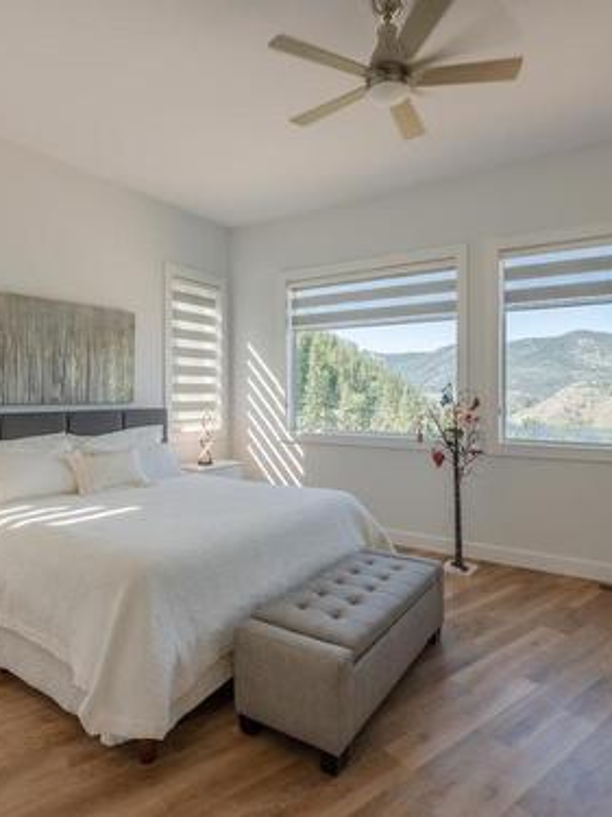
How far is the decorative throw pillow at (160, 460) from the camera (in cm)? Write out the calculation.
Edge pixels: (140, 465), (177, 457)
Actual size ≈ 27.0 cm
Size in pixels = √((177 - 140)² + (465 - 457)²) = 38 px
Focal length ≈ 540 px
Depth = focal length · actual size / size in pixels = 540 · 27.0 / 38 = 383.7 cm
